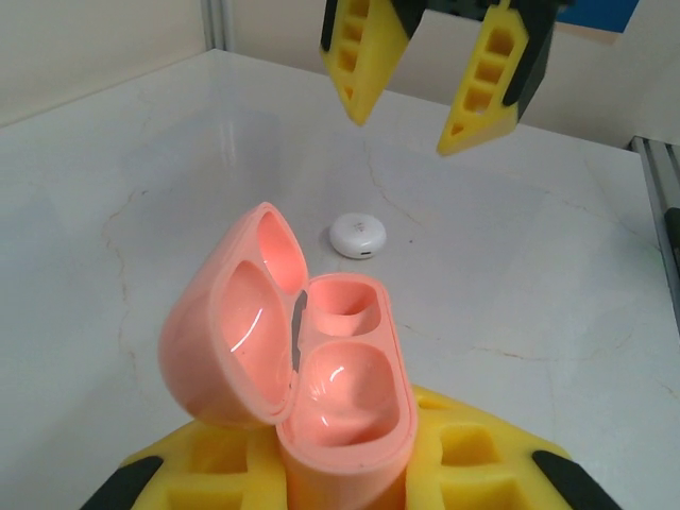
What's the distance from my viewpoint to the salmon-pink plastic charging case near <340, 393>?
The camera sees the salmon-pink plastic charging case near <340, 393> at a depth of 0.07 meters.
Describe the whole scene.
A gripper with yellow fingers holds an open pink case with rounded hollows inside, above a white surface with faint brownish vein-like lines. A small white object rests on the surface beyond it, and another pair of yellow gripper fingers with black parts reaches in from the top. Pale walls stand behind the surface.
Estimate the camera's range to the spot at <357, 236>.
The camera sees the spot at <357, 236> at a depth of 0.35 meters.
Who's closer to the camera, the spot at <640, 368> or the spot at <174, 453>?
Comparing the spot at <640, 368> and the spot at <174, 453>, the smaller distance from the camera belongs to the spot at <174, 453>.
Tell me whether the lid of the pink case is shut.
No, it's open.
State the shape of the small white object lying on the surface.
It is round and slightly flattened, like a smooth pebble.
